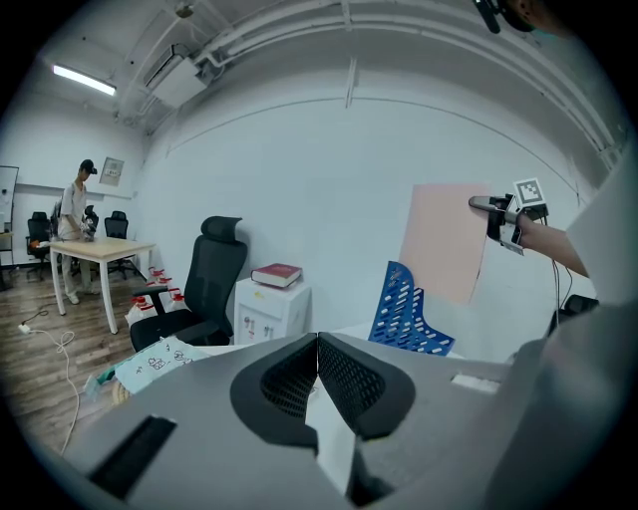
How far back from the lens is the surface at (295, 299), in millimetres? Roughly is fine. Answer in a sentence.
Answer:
The surface at (295, 299) is at a depth of 668 mm.
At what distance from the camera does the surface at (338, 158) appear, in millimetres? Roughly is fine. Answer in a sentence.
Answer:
From the look of it, the surface at (338, 158) is 813 mm from the camera.
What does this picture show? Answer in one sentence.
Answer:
A wide-angle gripper camera view of a white-walled room where a hand wearing a gripper-like device holds up a pink sheet beside a blue perforated holder.
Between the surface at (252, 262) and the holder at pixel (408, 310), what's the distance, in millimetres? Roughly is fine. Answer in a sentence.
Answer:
The surface at (252, 262) and the holder at pixel (408, 310) are 947 mm apart.
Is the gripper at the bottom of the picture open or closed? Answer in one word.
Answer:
Closed
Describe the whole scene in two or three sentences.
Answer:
The view looks past dark gripper fingers into a room with white walls, a wood-look floor and exposed pipes on the ceiling. A black office chair stands next to a white cabinet with a red book or box on top, and on the right an arm holds a pink sheet near a blue perforated holder. In the background on the left, a person in a dark cap stands at a light wooden table.
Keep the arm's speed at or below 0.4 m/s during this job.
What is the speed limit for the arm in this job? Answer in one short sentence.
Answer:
The arm's speed limit is 0.4 m/s.
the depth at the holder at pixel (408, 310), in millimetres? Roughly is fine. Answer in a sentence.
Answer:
The depth of the holder at pixel (408, 310) is 411 mm.
